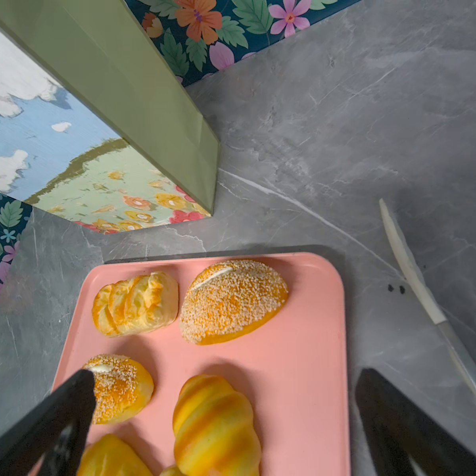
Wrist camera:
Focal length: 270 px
1. With a dark bar growing down from the image's top, would the knife seen at (464, 361) stay uncovered longer than the larger croissant seen at (218, 447)?
no
2. If I flick the knife seen at (464, 361) sideways toward whichever left-or-right border of the image is closest, does it go right or left?
right
3. Which of the knife seen at (464, 361) or the larger croissant seen at (218, 447) sits with a smaller gap to the image's lower border?
the larger croissant
4. If the arm swaps the places of the knife seen at (464, 361) and the larger croissant seen at (218, 447), which way does the knife seen at (464, 361) travel in the image, left or right?
left
